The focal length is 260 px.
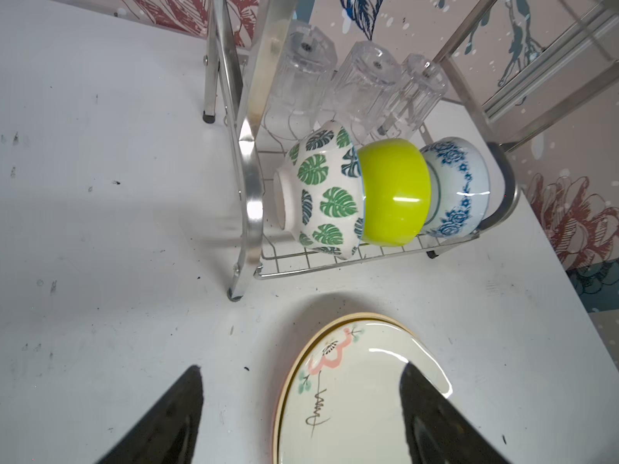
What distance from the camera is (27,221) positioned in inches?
9.06

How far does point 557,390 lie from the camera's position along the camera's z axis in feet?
1.37

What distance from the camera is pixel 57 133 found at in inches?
10.54

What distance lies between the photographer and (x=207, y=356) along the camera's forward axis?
249 mm

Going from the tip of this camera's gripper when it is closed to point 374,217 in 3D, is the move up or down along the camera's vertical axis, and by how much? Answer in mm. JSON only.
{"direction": "up", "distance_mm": 61}

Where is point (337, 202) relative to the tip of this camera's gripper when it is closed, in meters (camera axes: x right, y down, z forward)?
(0.025, -0.070, 0.106)

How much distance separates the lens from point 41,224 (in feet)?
0.77

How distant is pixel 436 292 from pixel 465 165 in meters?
0.19

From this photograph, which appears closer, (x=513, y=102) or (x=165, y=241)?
(x=165, y=241)

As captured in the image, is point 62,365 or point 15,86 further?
point 15,86

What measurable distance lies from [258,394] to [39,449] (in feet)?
0.53

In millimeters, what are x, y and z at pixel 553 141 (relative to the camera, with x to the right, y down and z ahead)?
(568, -199, 626)

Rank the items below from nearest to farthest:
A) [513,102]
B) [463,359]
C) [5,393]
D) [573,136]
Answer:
[5,393], [463,359], [573,136], [513,102]

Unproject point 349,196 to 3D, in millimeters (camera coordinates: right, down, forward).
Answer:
(30, -26, 199)

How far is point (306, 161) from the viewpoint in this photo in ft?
0.68

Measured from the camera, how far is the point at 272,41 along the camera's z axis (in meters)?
0.13

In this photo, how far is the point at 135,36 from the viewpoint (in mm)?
357

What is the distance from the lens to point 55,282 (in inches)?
8.77

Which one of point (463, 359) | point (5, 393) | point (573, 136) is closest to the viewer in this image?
point (5, 393)

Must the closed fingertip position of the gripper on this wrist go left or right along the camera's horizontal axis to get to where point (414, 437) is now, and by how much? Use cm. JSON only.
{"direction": "right", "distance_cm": 3.8}

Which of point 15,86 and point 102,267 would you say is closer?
point 102,267

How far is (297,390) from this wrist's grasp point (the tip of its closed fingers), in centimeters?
16.3

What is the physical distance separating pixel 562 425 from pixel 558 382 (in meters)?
0.06

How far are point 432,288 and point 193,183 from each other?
36.0 cm

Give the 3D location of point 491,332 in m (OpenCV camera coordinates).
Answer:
(0.276, 0.143, 0.410)

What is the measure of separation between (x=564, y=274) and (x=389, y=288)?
0.45m

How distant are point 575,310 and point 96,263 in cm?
76.6
